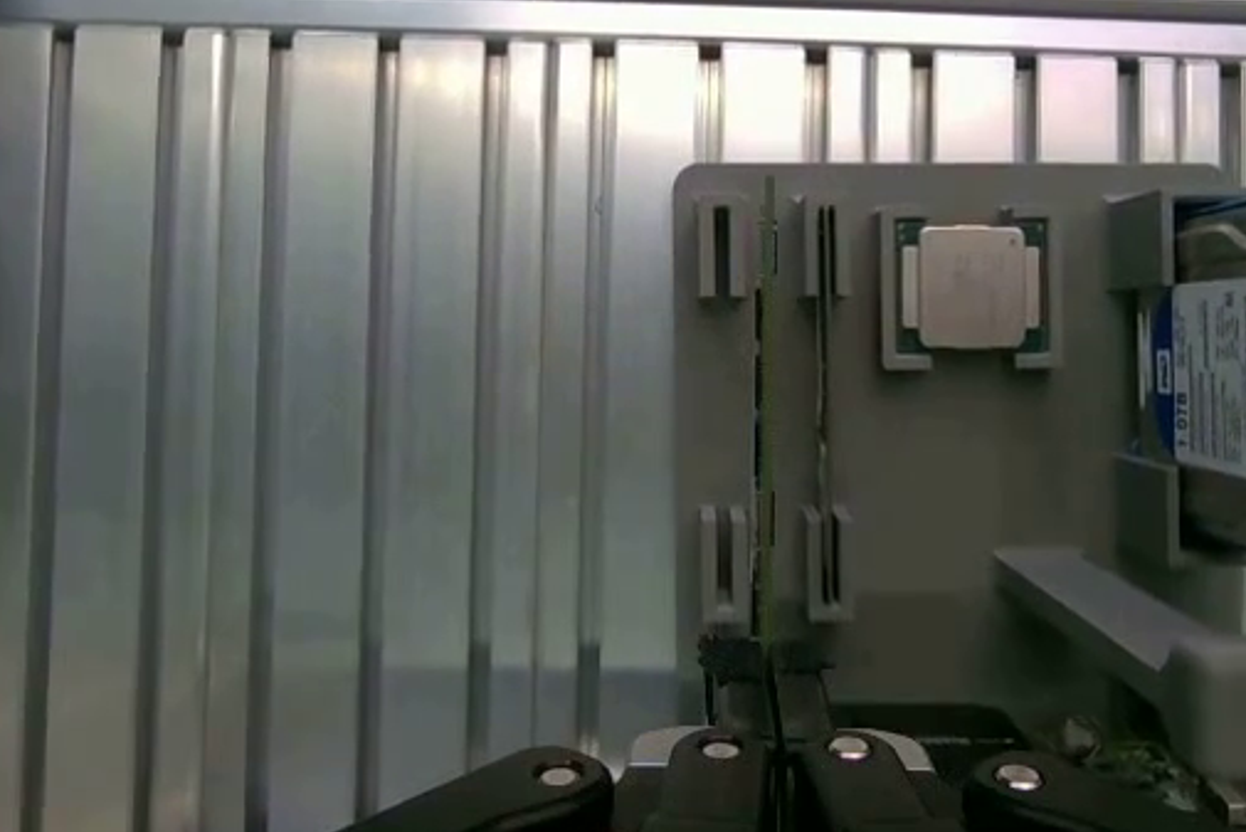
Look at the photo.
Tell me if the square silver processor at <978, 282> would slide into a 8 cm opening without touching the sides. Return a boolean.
true

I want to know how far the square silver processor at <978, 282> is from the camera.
around 33.9 cm

